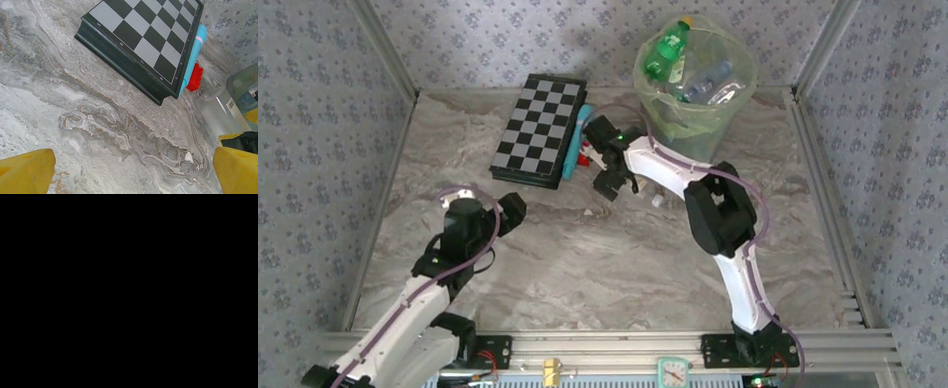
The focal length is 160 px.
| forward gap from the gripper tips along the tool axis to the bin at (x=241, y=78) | 330 mm |
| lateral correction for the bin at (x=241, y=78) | right: 290 mm |
